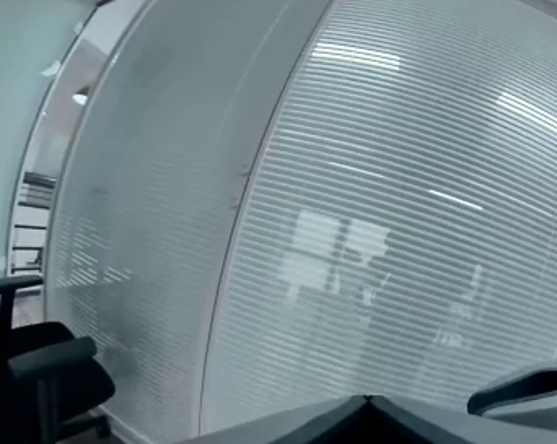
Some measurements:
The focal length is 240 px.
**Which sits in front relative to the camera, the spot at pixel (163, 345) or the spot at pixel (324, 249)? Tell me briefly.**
Going with the spot at pixel (324, 249).

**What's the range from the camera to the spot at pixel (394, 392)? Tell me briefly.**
52.0 cm or so.

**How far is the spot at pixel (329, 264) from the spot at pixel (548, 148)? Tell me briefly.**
78.7 cm or so.

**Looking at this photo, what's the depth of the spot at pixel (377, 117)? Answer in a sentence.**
It's roughly 68.2 cm from the lens.

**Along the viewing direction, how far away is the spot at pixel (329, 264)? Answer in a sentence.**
It's roughly 65.8 cm from the lens.

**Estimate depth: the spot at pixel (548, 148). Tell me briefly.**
Maybe 47.7 cm.

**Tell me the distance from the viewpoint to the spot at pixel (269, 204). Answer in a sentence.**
It's roughly 75.2 cm from the lens.

